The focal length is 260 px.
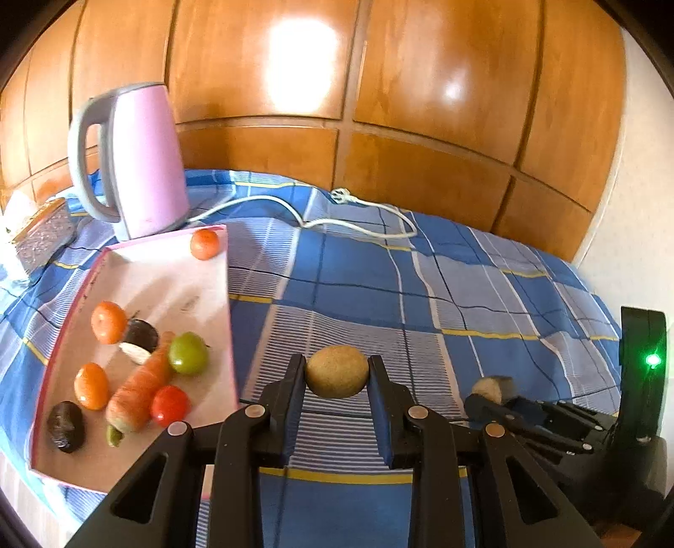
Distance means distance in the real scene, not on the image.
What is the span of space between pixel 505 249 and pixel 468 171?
180 millimetres

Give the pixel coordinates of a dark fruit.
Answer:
(66, 427)

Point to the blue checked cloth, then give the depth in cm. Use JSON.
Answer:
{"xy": [421, 269], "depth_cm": 34.1}

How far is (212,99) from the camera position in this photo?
0.354m

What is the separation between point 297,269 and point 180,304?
0.463 ft

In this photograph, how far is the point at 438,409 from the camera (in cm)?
18.5

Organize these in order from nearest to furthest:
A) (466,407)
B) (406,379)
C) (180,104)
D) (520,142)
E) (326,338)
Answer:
(466,407) → (406,379) → (326,338) → (180,104) → (520,142)

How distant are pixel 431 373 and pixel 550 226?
0.614 m

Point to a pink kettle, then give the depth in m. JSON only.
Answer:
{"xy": [135, 160], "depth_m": 0.231}

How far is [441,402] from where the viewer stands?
0.625 ft

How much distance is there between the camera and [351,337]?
0.780 ft

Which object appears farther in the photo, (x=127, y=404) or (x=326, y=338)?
(x=326, y=338)

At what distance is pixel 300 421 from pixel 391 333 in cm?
12.6

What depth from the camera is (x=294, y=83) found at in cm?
34.9

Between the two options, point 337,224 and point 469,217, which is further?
point 469,217

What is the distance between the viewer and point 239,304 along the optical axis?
0.245m

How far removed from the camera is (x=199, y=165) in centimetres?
44.3

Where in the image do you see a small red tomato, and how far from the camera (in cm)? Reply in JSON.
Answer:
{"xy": [169, 406], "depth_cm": 13.3}

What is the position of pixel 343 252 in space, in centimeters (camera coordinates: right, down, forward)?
(1.2, -5.3, 32.9)

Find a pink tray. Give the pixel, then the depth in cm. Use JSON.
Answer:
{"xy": [169, 278], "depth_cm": 25.4}

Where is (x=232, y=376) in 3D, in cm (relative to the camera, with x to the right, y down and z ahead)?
(-6.7, 5.5, 15.6)

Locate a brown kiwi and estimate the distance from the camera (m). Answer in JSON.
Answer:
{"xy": [336, 372], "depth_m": 0.105}

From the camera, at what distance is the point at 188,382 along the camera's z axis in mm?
168
